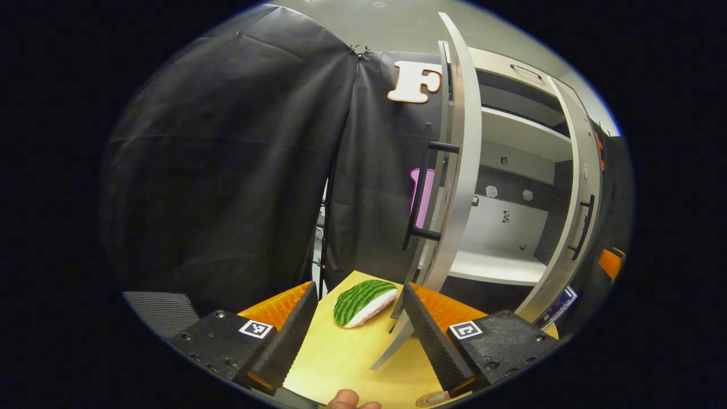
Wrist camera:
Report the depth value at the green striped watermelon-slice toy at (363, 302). about 18.8 inches
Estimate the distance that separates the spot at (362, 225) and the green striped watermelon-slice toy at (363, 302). about 16.1 inches
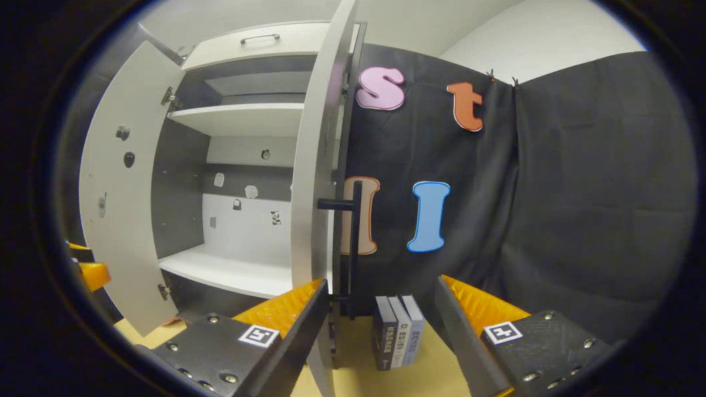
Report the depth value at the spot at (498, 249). about 30.2 inches
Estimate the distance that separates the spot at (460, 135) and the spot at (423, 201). about 14.1 inches
